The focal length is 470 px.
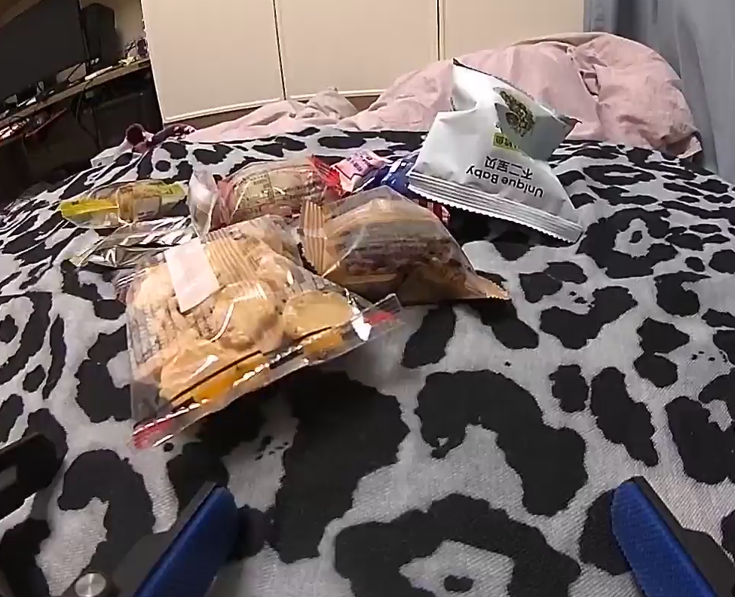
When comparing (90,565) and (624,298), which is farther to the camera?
(624,298)

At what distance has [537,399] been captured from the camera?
0.444ft

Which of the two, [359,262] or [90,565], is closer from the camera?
[90,565]

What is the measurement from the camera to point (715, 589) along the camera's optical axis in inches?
2.00

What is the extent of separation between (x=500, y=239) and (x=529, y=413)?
103 millimetres

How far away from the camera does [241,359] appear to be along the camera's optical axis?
12.6 cm

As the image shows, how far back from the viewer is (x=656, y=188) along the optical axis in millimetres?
255

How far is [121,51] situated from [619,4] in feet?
6.17

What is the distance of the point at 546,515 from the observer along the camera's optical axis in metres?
0.10

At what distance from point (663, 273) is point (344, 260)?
0.474ft

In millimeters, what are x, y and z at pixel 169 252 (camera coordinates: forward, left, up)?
(174, 79, 20)

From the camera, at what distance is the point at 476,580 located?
0.09 m

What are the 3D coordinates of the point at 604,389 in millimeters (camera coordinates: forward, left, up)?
(134, -77, -28)

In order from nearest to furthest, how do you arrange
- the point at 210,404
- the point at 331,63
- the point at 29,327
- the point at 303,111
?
1. the point at 210,404
2. the point at 29,327
3. the point at 303,111
4. the point at 331,63

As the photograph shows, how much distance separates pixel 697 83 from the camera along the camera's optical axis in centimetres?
61.7

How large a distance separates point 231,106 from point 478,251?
1.36m

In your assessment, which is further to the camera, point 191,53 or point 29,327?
point 191,53

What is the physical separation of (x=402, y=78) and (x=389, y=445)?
1.05 meters

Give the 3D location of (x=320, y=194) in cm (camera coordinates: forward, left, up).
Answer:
(24.5, 2.6, 5.6)

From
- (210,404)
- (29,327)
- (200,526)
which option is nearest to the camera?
(200,526)

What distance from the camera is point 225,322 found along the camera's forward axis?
13.4 centimetres

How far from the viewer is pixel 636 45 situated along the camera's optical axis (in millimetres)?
845

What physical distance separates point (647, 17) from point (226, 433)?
132.5 cm
